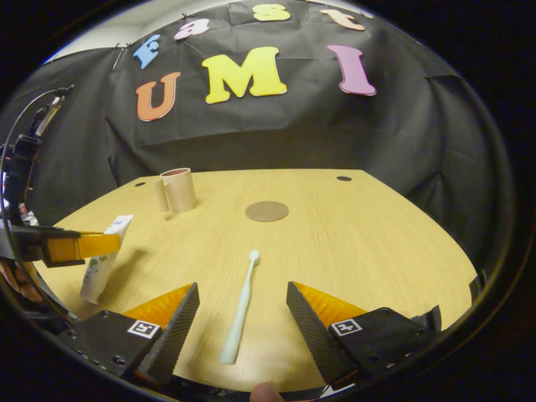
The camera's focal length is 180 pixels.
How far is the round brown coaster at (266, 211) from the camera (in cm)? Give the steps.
True span ≈ 9.7 cm
Edges: (245, 211), (288, 211)
Span in the image = 288 - 245 = 43 px
Distance = focal length * true span / span in the image = 180 * 9.7 / 43 = 40.6 cm
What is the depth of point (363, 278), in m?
0.19
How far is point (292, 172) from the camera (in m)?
0.68
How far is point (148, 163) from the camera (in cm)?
88.6
